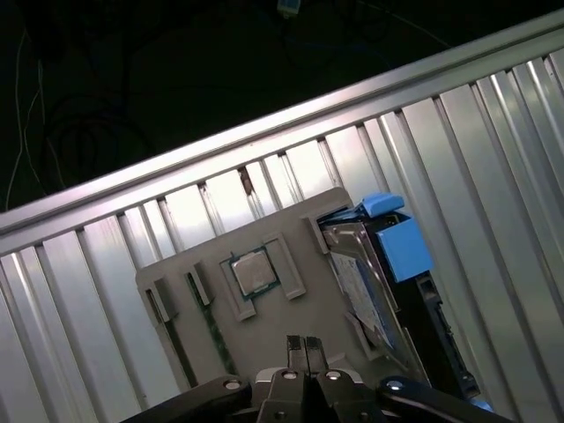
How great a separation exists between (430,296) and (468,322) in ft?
0.648

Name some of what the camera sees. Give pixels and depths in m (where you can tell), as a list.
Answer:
- ribbed metal table (493, 176): 0.334 m
- processor chip (253, 272): 0.306 m
- grey tray (291, 225): 0.317 m
- disk (363, 285)
- memory stick (213, 338): 0.286 m

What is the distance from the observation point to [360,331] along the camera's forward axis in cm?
28.2

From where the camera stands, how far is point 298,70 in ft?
3.871

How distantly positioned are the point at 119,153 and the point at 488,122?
1103 mm

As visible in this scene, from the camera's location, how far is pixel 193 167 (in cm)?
32.6

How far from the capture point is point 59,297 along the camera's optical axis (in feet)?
1.038

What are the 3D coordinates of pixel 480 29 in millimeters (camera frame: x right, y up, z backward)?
(701, 659, -1215)

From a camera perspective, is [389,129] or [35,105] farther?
[35,105]

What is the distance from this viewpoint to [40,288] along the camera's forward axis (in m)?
0.314

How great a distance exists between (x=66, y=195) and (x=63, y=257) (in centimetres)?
5.8

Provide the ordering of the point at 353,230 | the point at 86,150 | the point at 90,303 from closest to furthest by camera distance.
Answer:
the point at 353,230
the point at 90,303
the point at 86,150

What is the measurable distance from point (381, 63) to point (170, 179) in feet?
3.599

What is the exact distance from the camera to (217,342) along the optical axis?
29.2 centimetres

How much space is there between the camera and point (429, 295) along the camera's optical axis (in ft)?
0.564

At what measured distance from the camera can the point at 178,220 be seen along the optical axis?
32.2cm

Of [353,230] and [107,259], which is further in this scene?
[107,259]

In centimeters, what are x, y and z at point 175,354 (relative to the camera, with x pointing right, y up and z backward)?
(-9.2, -12.0, -30.1)
